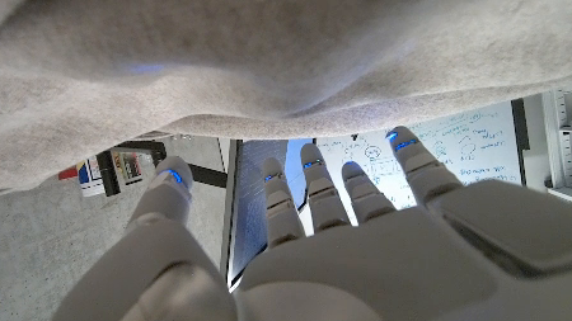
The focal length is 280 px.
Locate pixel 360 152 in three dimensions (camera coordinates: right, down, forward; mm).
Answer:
(488, -49, 1964)

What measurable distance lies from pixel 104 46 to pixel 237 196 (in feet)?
1.807

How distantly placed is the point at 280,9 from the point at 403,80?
113 mm

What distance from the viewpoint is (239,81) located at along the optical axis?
131 mm

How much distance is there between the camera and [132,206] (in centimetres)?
142.5

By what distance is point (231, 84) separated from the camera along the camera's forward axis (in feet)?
0.453

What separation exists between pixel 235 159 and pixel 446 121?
5.413 ft

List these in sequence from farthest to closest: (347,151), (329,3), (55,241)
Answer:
1. (347,151)
2. (55,241)
3. (329,3)

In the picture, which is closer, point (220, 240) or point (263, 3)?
point (263, 3)

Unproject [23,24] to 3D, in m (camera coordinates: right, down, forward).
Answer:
(-0.090, -0.043, 0.087)

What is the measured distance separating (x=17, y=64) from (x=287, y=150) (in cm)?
79.3

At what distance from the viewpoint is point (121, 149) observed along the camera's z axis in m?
0.731

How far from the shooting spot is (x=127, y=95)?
201 mm

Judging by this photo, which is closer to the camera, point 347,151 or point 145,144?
point 145,144

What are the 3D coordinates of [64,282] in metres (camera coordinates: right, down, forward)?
(-0.878, 0.444, 1.031)

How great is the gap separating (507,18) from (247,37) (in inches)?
4.30

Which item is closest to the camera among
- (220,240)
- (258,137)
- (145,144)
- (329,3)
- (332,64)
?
(329,3)

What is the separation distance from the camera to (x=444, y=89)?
16.8 cm

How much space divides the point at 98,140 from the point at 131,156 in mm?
1095

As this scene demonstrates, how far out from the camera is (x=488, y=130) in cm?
177.4

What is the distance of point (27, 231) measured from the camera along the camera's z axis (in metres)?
0.925

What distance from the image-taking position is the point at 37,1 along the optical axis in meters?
0.083

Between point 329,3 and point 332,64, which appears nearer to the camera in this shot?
point 329,3
